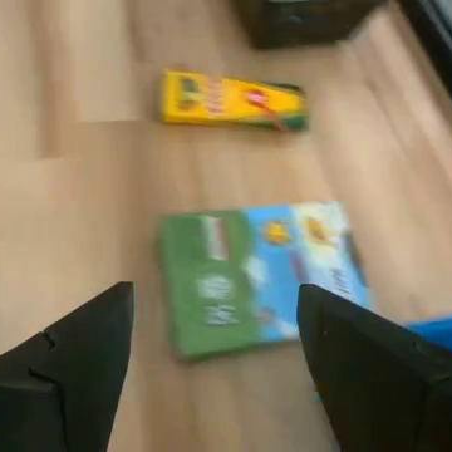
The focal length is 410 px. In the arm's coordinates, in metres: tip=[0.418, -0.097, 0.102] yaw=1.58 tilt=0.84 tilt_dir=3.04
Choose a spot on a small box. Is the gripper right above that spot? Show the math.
Small box: at (284, 23)
Going straight down, the gripper lands at: (183, 353)
Gap right in the image ≈ 0.069 m
Gap up in the image ≈ 0.227 m
Image right, in the arm's axes = (cos(yaw), sin(yaw)) = (cos(1.58), sin(1.58)) = (-0.009, 1.000)
Image up, in the arm's axes = (-sin(yaw), cos(yaw)) = (-1.000, -0.009)
Move = gap right × image right + gap up × image up = 0.069 × (-0.009, 1.000) + 0.227 × (-1.000, -0.009) = (-0.228, 0.067) m
Target = tip + move = (0.418, -0.097) + (-0.228, 0.067) = (0.190, -0.030) m
Distance to move = √((-0.228)² + 0.067²) = 0.238 m
Lined up (within 0.02 m)? 0.238 ≥ 0.02, so no
